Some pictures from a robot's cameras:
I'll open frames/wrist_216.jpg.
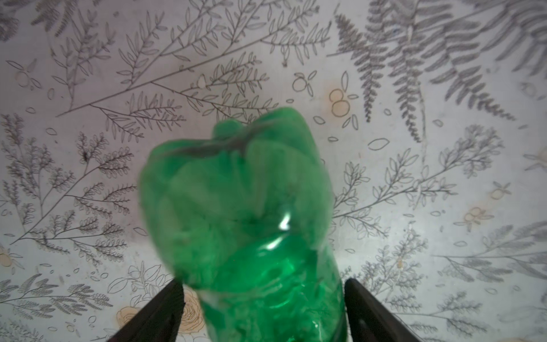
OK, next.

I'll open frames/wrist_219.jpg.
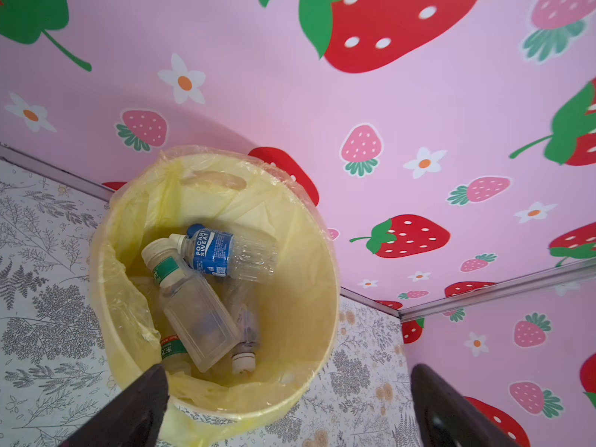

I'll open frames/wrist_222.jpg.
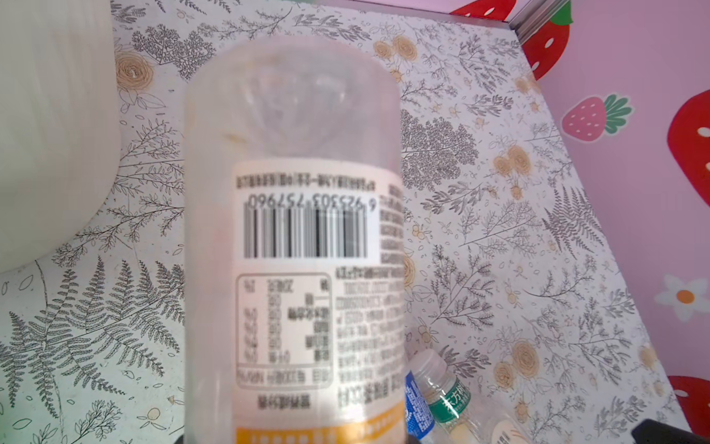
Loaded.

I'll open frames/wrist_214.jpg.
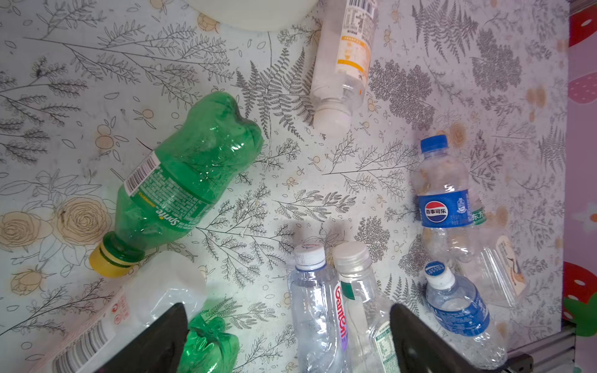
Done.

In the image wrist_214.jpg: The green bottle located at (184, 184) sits 149 mm from the camera.
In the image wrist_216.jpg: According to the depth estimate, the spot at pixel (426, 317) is 123 mm from the camera.
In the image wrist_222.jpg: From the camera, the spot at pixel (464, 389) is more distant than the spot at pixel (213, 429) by 260 mm.
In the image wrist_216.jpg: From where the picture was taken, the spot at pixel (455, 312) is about 120 mm away.
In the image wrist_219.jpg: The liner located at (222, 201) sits 376 mm from the camera.
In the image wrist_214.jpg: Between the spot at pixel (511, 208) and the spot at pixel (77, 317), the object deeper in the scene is the spot at pixel (511, 208).
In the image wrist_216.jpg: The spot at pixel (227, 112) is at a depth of 105 mm.
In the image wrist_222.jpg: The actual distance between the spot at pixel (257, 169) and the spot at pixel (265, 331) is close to 30 mm.
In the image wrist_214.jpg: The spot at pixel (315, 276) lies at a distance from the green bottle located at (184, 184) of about 143 mm.
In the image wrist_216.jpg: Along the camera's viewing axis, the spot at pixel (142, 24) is 99 mm out.
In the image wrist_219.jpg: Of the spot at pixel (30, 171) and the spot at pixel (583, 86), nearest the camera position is the spot at pixel (583, 86).
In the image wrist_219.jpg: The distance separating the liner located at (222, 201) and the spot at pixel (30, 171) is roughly 364 mm.
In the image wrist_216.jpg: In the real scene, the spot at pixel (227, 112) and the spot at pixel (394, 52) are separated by 87 mm, point to point.
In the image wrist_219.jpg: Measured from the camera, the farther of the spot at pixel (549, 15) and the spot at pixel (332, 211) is the spot at pixel (332, 211).
